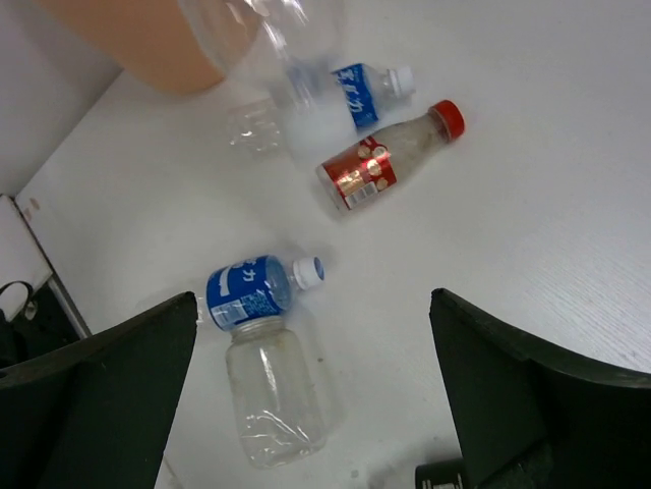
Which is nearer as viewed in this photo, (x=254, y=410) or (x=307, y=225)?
(x=254, y=410)

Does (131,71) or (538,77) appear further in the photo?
(131,71)

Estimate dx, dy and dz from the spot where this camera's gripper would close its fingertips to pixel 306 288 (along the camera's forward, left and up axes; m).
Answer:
(0.244, 0.015, -0.021)

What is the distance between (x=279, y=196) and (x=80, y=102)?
15.56 inches

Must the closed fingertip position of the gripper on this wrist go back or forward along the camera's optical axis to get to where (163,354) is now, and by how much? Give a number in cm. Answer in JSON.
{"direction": "back", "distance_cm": 3.1}

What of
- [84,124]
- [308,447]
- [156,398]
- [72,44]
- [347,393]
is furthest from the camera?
[84,124]

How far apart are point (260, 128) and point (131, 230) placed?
0.219 meters

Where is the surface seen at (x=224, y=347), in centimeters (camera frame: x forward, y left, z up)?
(44.3, 11.4, -11.1)

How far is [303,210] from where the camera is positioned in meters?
0.450

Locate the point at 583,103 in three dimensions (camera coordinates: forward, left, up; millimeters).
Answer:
(379, -244, 137)

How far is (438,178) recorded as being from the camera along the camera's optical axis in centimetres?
40.7

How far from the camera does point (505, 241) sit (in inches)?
14.69

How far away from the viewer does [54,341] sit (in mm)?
502

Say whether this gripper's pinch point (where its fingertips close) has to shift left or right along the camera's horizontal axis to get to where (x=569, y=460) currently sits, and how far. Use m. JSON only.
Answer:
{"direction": "right", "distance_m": 0.045}

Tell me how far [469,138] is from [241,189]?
0.862 feet

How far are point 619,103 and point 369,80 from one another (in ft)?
0.766

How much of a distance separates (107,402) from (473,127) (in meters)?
0.407

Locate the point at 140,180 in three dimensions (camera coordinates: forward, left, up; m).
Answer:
(0.544, 0.254, 0.090)

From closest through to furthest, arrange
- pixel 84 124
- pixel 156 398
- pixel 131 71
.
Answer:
pixel 156 398, pixel 131 71, pixel 84 124

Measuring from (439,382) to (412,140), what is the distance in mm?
229

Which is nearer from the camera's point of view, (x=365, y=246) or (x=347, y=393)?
(x=347, y=393)

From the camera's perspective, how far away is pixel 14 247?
59.2 cm

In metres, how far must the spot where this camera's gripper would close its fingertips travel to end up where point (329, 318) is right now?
0.268

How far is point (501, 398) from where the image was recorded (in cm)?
8.9

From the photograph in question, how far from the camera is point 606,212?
1.151 feet

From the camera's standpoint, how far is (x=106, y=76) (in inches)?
24.25

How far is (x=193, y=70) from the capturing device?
495mm
